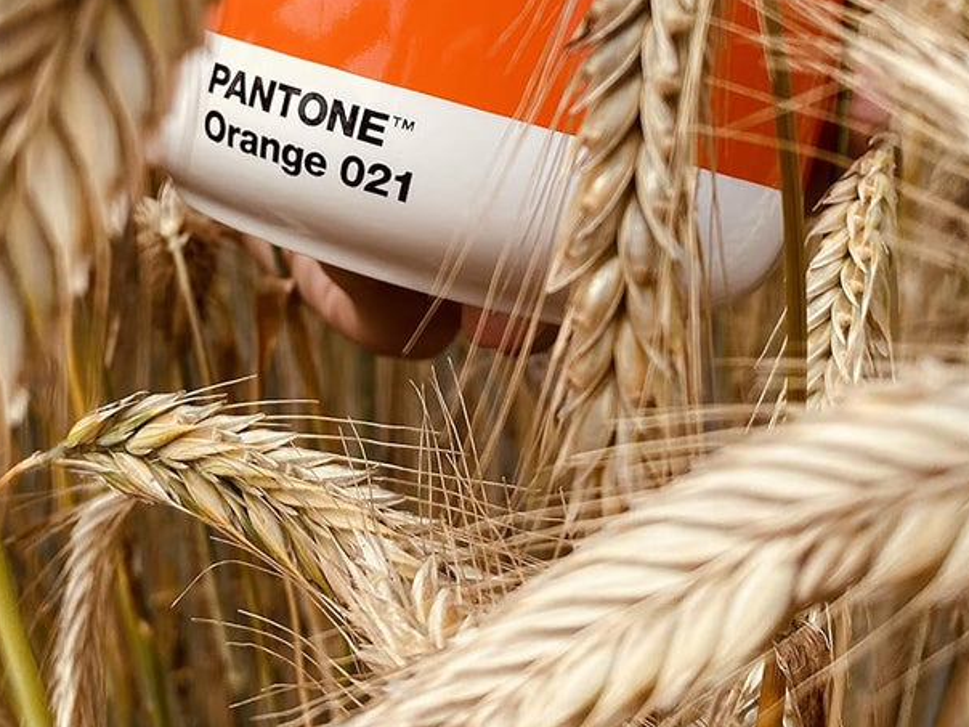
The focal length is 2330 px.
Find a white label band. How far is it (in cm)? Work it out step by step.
Position in the image: (405, 180)
Opposite edges: (161, 129), (772, 262)
Size in pixels = √((772 - 161)² + (262 - 129)²) = 625 px
Actual size ≈ 7.5 cm
Depth = focal length · actual size / size in pixels = 2330 · 7.5 / 625 = 28.0 cm
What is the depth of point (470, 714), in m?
0.203
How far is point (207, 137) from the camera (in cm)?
29.0
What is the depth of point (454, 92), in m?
0.277
